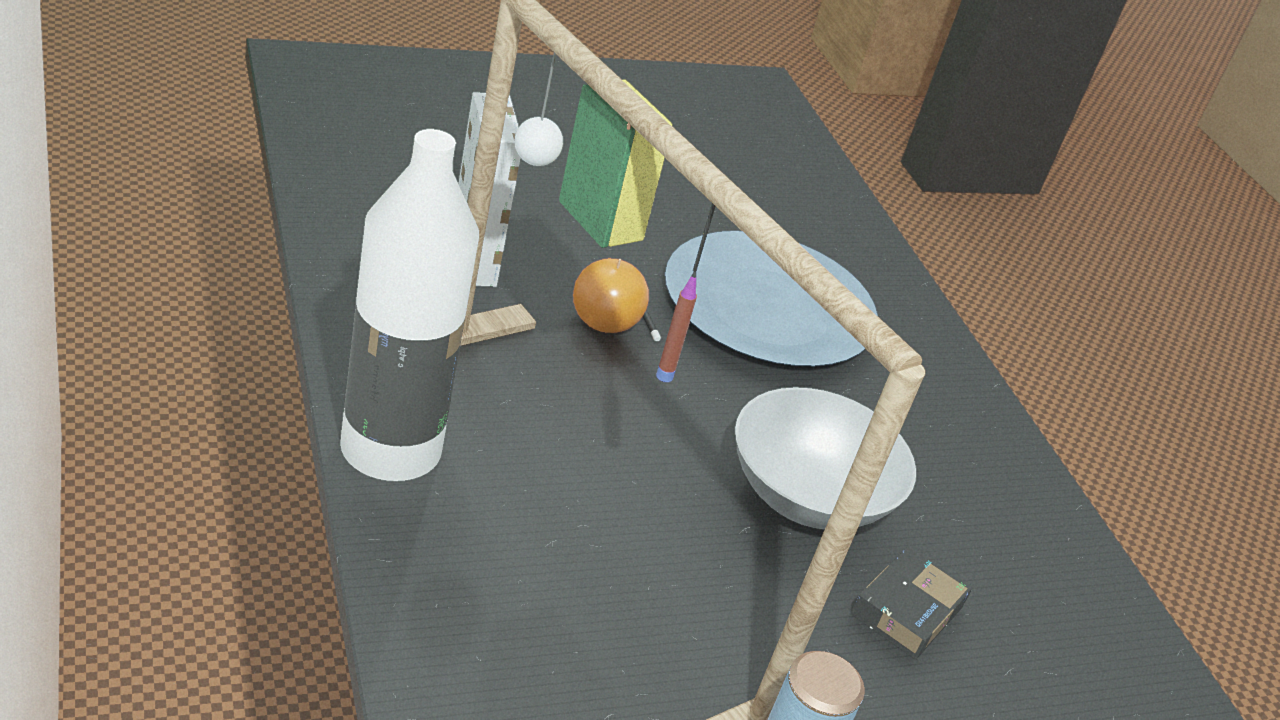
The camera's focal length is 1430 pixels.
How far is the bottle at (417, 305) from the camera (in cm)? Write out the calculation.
True span ≈ 8.6 cm
Edge pixels: (356, 298), (465, 311)
Span in pixels = √((465 − 356)² + (311 − 298)²) = 110 px
Depth = focal length × true span ÷ span in pixels = 1430 × 8.6 ÷ 110 = 111.8 cm
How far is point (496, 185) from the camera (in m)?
1.385
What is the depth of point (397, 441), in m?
1.193
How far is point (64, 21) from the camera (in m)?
2.977
